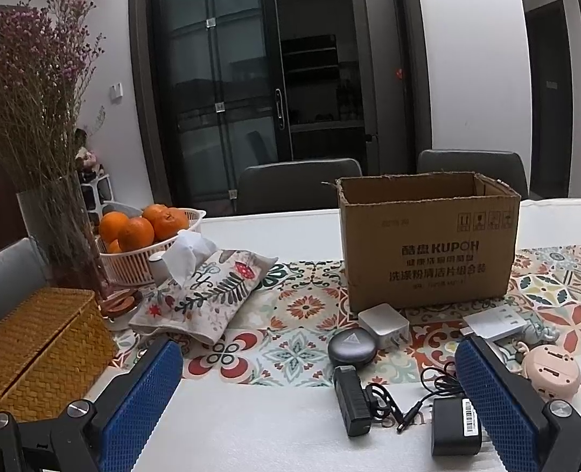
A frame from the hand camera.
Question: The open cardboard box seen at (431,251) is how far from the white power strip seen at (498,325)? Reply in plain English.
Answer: The vector from the white power strip seen at (498,325) to the open cardboard box seen at (431,251) has a length of 12.6 cm.

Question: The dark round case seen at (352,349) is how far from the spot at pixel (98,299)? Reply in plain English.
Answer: The vector from the spot at pixel (98,299) to the dark round case seen at (352,349) has a length of 43.6 cm.

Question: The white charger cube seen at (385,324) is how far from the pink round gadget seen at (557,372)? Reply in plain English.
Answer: The vector from the pink round gadget seen at (557,372) to the white charger cube seen at (385,324) has a length of 20.7 cm.

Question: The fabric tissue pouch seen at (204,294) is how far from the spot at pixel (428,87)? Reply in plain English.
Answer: The vector from the spot at pixel (428,87) to the fabric tissue pouch seen at (204,294) has a length of 147.2 cm.

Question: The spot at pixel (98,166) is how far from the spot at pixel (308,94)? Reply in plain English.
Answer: The vector from the spot at pixel (308,94) to the spot at pixel (98,166) has a length of 241.3 cm.

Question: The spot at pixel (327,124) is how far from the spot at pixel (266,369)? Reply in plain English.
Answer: The vector from the spot at pixel (266,369) to the spot at pixel (327,124) has a length of 335.2 cm.

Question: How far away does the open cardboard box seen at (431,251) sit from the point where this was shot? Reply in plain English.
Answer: From the viewpoint of this photo, the open cardboard box seen at (431,251) is 37.6 cm away.

